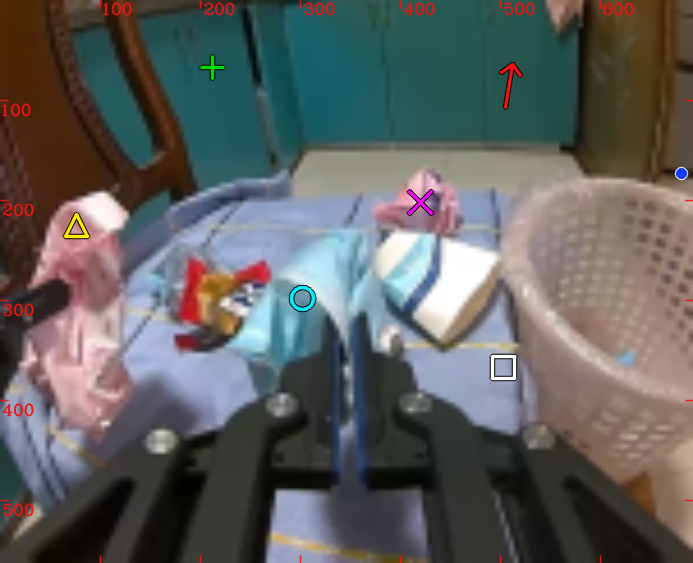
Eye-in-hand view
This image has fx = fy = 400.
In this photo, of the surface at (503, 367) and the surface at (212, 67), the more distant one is the surface at (212, 67).
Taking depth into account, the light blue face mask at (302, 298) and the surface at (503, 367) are 17.6 centimeters apart.
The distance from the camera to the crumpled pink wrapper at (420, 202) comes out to 34.7 centimeters.
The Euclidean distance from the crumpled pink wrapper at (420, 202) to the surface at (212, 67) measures 101.0 centimeters.
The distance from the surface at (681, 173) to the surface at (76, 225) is 198.1 centimeters.
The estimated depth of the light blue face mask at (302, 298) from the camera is 12.9 centimeters.
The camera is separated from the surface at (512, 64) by 131.1 centimeters.
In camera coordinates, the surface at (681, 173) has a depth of 122.8 centimeters.
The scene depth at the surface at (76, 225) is 18.1 centimeters.
